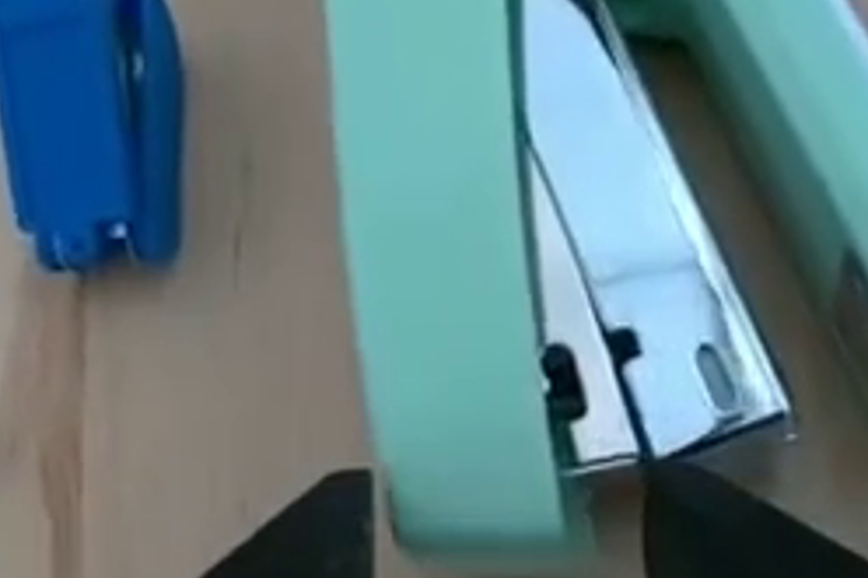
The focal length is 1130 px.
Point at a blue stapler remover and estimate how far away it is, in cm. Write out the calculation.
Location: (85, 113)
Endpoints: (1, 125), (185, 97)
Size in the image = √((185 - 1)² + (125 - 97)²) = 186 px
Physical size ≈ 2.6 cm
Depth = focal length · physical size / size in the image = 1130 · 2.6 / 186 = 15.8 cm
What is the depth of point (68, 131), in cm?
14.5
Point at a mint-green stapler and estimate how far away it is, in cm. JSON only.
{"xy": [621, 99], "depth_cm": 11.6}
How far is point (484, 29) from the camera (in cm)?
11.0
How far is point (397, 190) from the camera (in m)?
0.11
